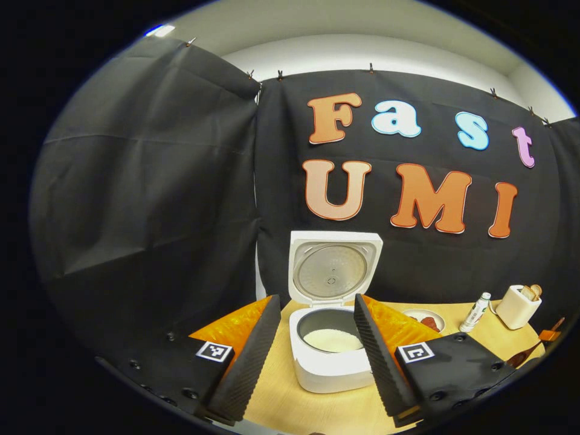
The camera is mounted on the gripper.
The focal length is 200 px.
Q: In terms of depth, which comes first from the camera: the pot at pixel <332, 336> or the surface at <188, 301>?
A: pot at pixel <332, 336>
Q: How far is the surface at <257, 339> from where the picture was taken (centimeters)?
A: 8.8
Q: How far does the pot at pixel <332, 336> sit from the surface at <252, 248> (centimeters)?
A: 67.2
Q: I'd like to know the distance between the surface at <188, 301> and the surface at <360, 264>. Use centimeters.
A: 67.0
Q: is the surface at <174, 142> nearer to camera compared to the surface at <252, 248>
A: yep
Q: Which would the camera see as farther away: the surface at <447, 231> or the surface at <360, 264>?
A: surface at <447, 231>
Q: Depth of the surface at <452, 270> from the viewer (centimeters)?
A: 61.7
